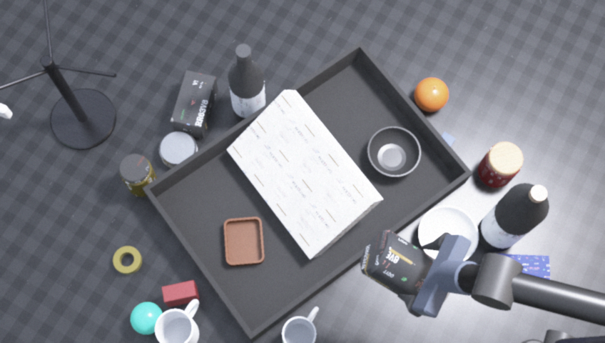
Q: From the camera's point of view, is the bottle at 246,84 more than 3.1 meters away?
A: no
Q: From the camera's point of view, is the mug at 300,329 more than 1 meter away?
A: yes
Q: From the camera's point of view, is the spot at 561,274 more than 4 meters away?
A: no
